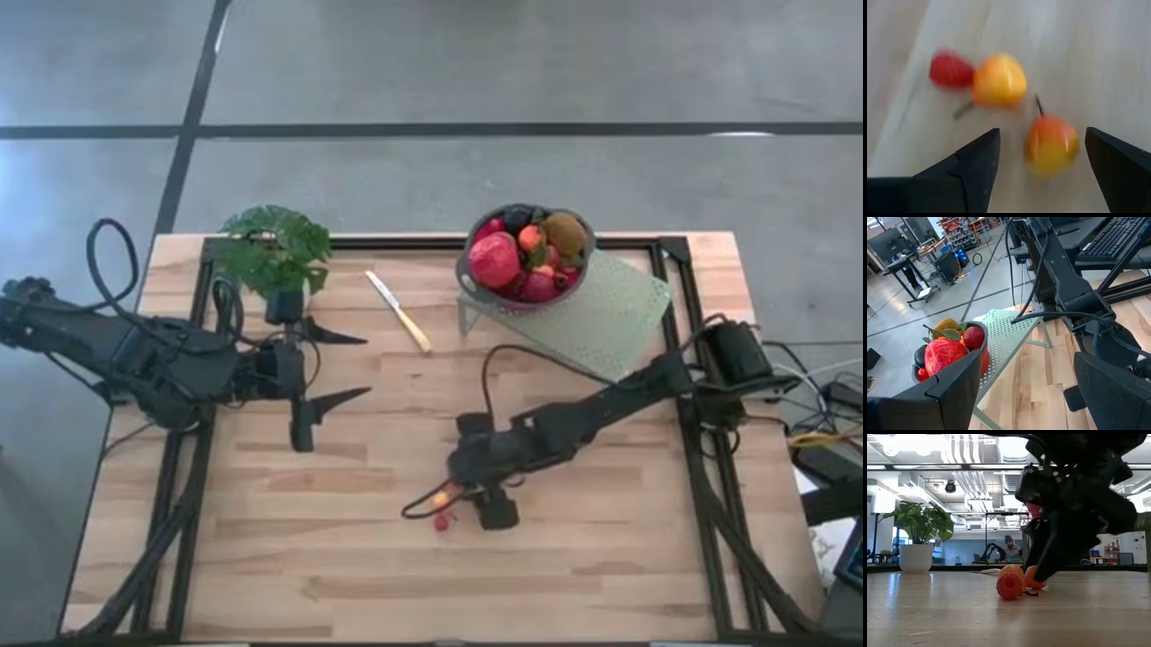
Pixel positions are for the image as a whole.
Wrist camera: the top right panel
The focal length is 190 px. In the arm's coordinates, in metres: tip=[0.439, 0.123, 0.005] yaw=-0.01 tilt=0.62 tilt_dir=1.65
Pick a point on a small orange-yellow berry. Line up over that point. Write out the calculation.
Small orange-yellow berry: at (1049, 145)
Where the gripper would land: (1047, 137)
Offset right in the picture ≈ 0.000 m
Offset up in the picture ≈ -0.005 m
Picture right, in the arm's axes = (cos(yaw), sin(yaw)) = (cos(-0.01), sin(-0.01)) = (1.000, -0.010)
Picture up, in the arm's axes = (-sin(yaw), cos(yaw)) = (0.010, 1.000)
Move = offset right · picture right + offset up · picture up = 0.000 · (1.000, -0.010) + (-0.005) · (0.010, 1.000) = (0.000, -0.005) m
New position = tip + move = (0.439, 0.123) + (0.000, -0.005) = (0.439, 0.118) m
Length of the move = √(0.000² + (-0.005)²) = 0.005 m
Lined up before moving (within 0.02 m)? 0.005 < 0.02, so yes
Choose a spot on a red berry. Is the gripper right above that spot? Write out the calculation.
Red berry: at (950, 70)
Where the gripper would land: (1047, 137)
Offset right in the picture ≈ -0.056 m
Offset up in the picture ≈ 0.038 m
Picture right, in the arm's axes = (cos(yaw), sin(yaw)) = (cos(-0.01), sin(-0.01)) = (1.000, -0.010)
Picture up, in the arm's axes = (-sin(yaw), cos(yaw)) = (0.010, 1.000)
Move = offset right · picture right + offset up · picture up = -0.056 · (1.000, -0.010) + 0.038 · (0.010, 1.000) = (-0.056, 0.039) m
New position = tip + move = (0.439, 0.123) + (-0.056, 0.039) = (0.383, 0.162) m
Length of the move = √((-0.056)² + 0.039²) = 0.068 m
Lined up (within 0.02 m)? 0.068 ≥ 0.02, so no
